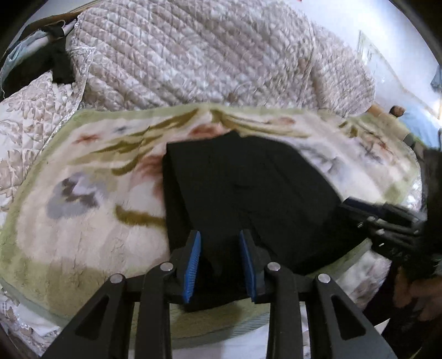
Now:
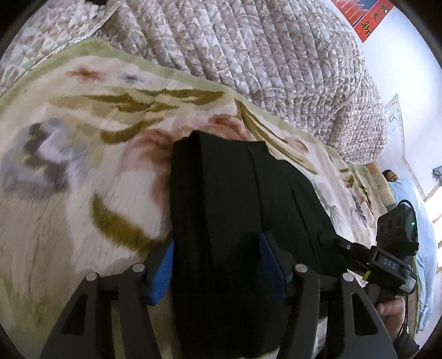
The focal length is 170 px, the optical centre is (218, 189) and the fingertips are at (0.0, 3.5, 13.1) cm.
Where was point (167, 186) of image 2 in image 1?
[162, 186]
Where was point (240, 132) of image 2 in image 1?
[215, 132]
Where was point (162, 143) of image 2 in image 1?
[156, 162]
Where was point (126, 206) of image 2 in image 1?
[136, 205]
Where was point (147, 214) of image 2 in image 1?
[150, 205]
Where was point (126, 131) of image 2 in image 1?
[129, 164]
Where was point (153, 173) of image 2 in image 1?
[152, 182]
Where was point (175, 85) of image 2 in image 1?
[157, 120]
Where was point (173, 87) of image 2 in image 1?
[155, 123]
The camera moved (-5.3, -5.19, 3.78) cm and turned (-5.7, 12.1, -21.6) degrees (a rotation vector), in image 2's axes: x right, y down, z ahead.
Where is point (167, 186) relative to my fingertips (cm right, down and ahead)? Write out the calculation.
Match in image 1: (162, 186)
Lens distortion: small
Corrected for the turn = (162, 186) rotated by (5.7, -12.1, 21.6) degrees = (128, 138)
Parallax in y = 138 − 186 = -48 px
Pixels from centre = 138 − 189 = -51 px
Depth = (focal length × move down − pixels from centre × move ahead) / parallax = (170 × (-5.19) − (-51) × 3.78) / (-48) = (-882.3 − (-192.78)) / (-48) = -689.52 / (-48) = 14.4 cm
Right of the camera = (x − centre x) × depth / focal length = (167 − 218) × 14.4 / 170 = -4.3 cm
Down from the camera = (y − centre y) × depth / focal length = (186 − 189) × 14.4 / 170 = -0.3 cm
Offset = (right, down, depth) − fingertips = (-4.3, -0.3, 14.4) − (0.0, 3.5, 13.1) = (-4.3, -3.8, 1.3) cm
If I closed now, would that point be between the fingertips? no
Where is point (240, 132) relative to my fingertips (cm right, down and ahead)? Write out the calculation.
Match in image 1: (215, 132)
Lens distortion: small
Corrected for the turn = (215, 132) rotated by (5.7, -12.1, 21.6) degrees = (204, 108)
Parallax in x = 204 − 240 = -36 px
Pixels from centre = 204 − 218 = -14 px
Depth = (focal length × move right − pixels from centre × move ahead) / parallax = (170 × (-5.3) − (-14) × 3.78) / (-36) = (-901 − (-52.92)) / (-36) = -848.08 / (-36) = 23.6 cm
Right of the camera ≈ 3.2 cm
Down from the camera ≈ -8.3 cm
Offset = (right, down, depth) − fingertips = (3.2, -8.3, 23.6) − (0.0, 3.5, 13.1) = (3.2, -11.8, 10.5) cm
If I closed now, would that point be between the fingertips? no
